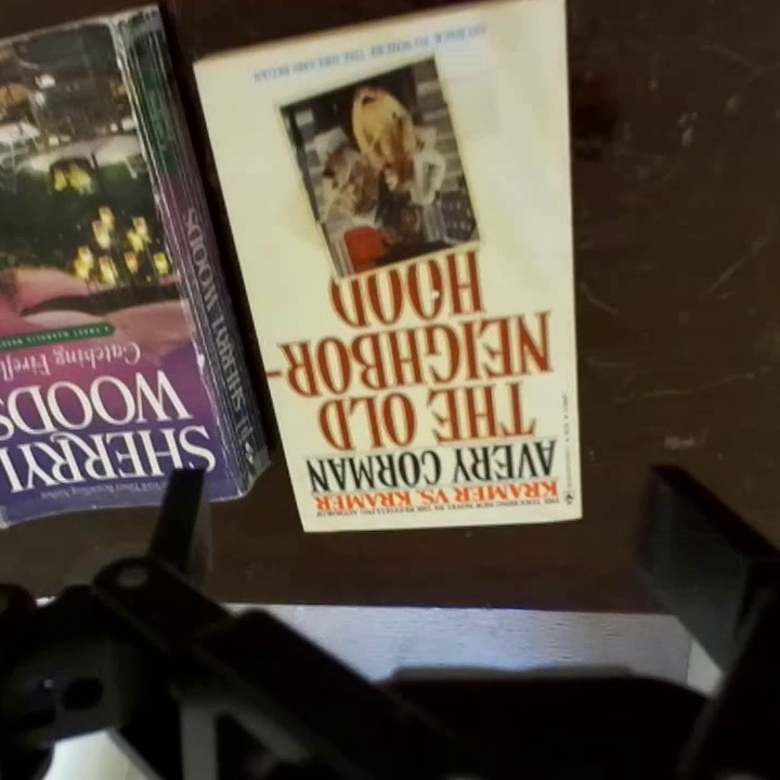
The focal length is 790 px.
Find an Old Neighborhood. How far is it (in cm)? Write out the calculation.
Position in the image: (397, 271)
Opposite edges: (240, 272), (572, 260)
Apparent span = √((572 - 240)² + (272 - 260)²) = 332 px
Actual span ≈ 10.8 cm
Depth = focal length × actual span / apparent span = 790 × 10.8 / 332 = 25.7 cm
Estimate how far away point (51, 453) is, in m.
0.315
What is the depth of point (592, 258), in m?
0.266
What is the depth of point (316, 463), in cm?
30.9
